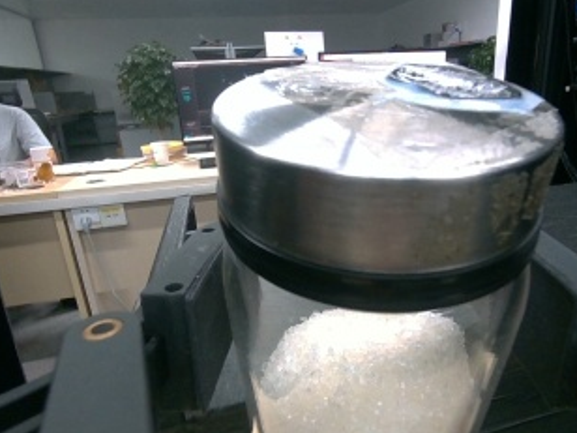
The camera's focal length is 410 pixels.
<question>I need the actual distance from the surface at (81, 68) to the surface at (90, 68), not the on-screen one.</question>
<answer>8.5 centimetres.</answer>
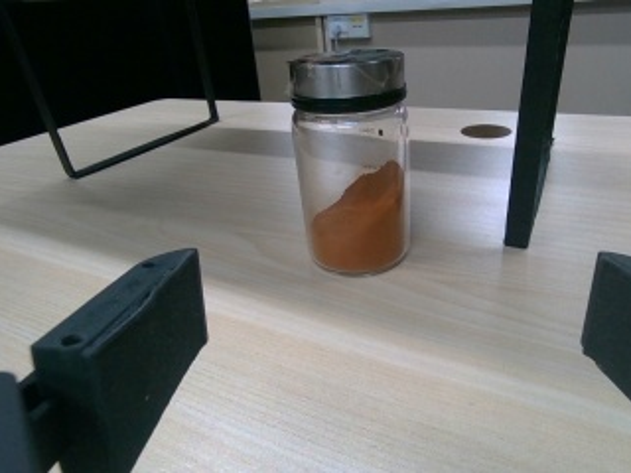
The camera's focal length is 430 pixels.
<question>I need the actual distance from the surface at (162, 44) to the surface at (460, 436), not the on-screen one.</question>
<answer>158.3 centimetres.</answer>
